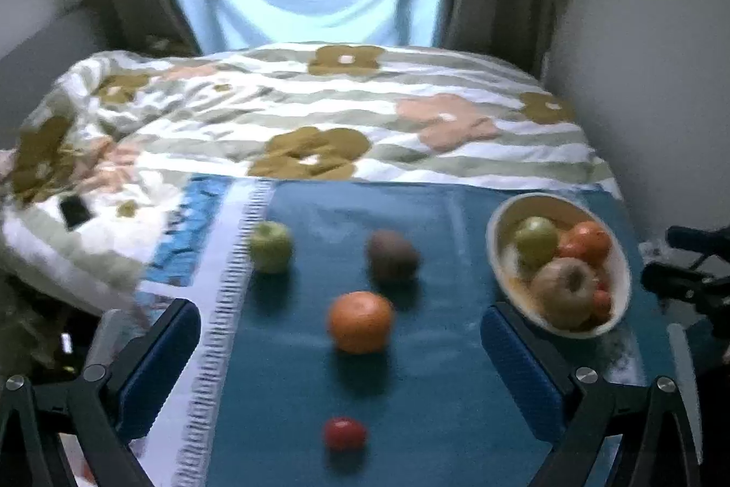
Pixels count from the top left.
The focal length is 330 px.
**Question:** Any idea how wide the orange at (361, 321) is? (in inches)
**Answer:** 2in

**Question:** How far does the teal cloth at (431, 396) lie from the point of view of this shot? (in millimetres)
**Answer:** 252mm

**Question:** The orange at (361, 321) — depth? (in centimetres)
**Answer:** 26cm

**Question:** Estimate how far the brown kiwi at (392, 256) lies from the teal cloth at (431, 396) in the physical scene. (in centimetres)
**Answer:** 14cm

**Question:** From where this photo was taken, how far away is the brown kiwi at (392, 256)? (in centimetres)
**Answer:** 32cm

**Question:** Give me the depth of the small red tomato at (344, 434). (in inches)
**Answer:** 8in

